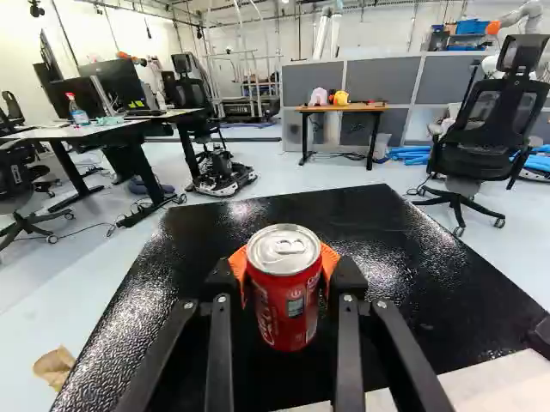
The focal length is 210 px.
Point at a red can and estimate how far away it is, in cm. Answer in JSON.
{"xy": [284, 252], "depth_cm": 15.0}
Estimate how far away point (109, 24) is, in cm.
528.9
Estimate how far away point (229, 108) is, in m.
5.214
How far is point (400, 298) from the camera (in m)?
0.225
